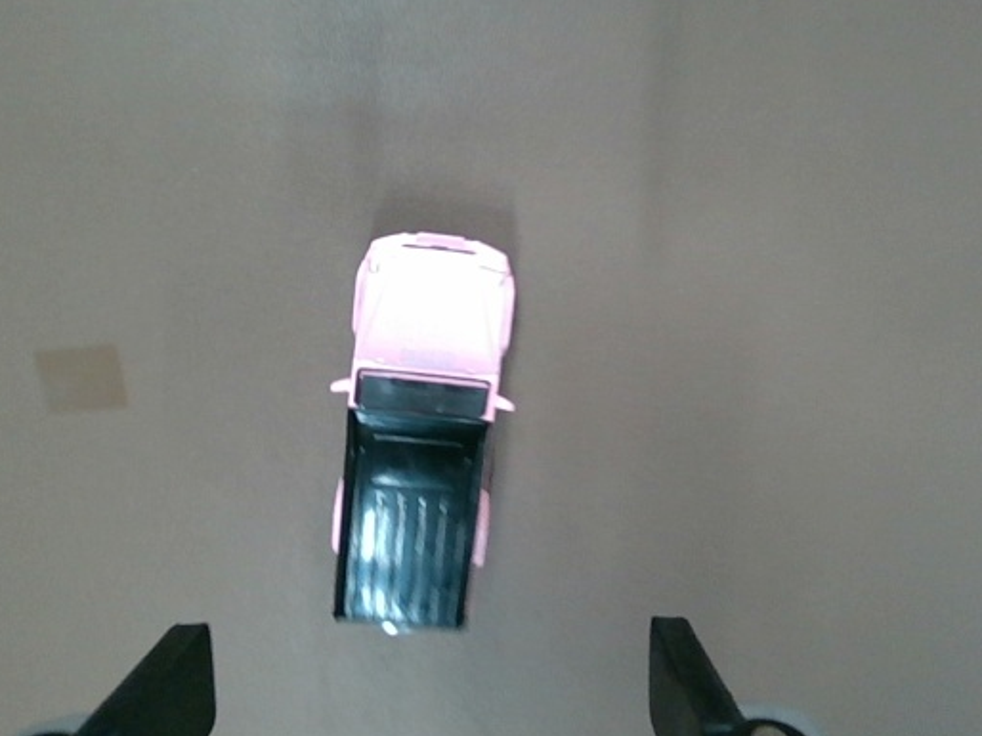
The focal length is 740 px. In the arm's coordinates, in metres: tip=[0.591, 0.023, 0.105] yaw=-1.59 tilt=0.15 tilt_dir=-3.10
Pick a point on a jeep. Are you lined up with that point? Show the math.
Jeep: at (421, 448)
Spot straight below the gripper: (446, 508)
Gap right in the image ~ -0.006 m
Gap up in the image ~ 0.020 m
Image right, in the arm's axes = (cos(yaw), sin(yaw)) = (cos(-1.59), sin(-1.59)) = (-0.019, -1.000)
Image up, in the arm's axes = (-sin(yaw), cos(yaw)) = (1.000, -0.019)
Move = gap right * image right + gap up * image up = -0.006 * (-0.019, -1.000) + 0.020 * (1.000, -0.019) = (0.020, 0.006) m
New position = tip + move = (0.591, 0.023) + (0.020, 0.006) = (0.611, 0.029) m
Length of the move = sqrt(0.020**2 + 0.006**2) = 0.021 m
Lined up (within 0.02 m)? 0.021 >= 0.02, so no
